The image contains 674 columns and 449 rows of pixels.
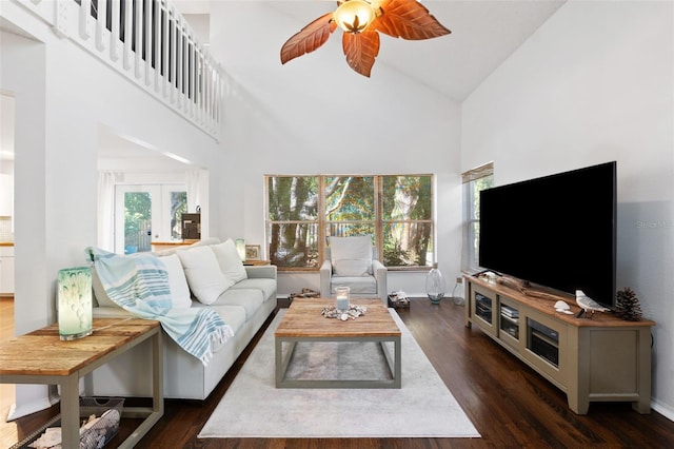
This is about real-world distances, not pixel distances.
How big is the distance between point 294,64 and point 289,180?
1.84 metres

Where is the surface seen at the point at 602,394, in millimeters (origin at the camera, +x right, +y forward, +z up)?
(1661, 1958, -1062)

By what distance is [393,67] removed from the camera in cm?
500

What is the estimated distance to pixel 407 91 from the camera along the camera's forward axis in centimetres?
505

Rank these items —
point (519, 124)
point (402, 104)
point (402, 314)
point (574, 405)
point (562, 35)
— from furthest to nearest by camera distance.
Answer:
point (402, 104) → point (402, 314) → point (519, 124) → point (562, 35) → point (574, 405)

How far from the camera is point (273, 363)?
8.76 feet

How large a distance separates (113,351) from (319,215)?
3.77m

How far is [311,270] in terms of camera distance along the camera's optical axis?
16.8 feet

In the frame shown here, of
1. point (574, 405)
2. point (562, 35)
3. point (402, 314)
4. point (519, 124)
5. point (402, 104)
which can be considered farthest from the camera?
point (402, 104)

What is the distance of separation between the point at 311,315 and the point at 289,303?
2186mm

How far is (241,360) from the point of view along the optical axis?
2734mm

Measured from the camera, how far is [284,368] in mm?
2492

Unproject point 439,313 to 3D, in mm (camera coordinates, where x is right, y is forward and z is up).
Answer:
(1355, 4137, -1174)

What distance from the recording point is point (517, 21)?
3109 mm

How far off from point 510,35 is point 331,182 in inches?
117

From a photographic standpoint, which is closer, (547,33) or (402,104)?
(547,33)

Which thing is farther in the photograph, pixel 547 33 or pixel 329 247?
pixel 329 247

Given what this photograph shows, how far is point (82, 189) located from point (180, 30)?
2530 mm

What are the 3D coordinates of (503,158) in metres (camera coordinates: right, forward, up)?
(1.98, 3.73, 0.78)

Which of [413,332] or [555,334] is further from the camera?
[413,332]

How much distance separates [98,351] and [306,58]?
483 centimetres

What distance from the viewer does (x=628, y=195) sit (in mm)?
2176

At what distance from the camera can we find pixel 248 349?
2982mm
